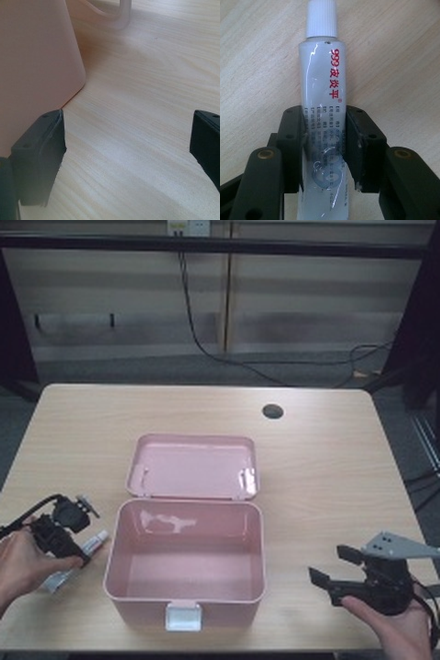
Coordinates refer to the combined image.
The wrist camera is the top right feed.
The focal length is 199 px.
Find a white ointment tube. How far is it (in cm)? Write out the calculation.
Pixel: (323, 86)
Opposite edges: (302, 110), (345, 110)
Size in the image = 345 − 302 = 43 px
Physical size ≈ 1.9 cm
Distance = focal length × physical size / size in the image = 199 × 1.9 / 43 = 8.8 cm
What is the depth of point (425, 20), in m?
0.099
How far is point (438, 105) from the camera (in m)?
0.105
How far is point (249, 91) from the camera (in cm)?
10.4
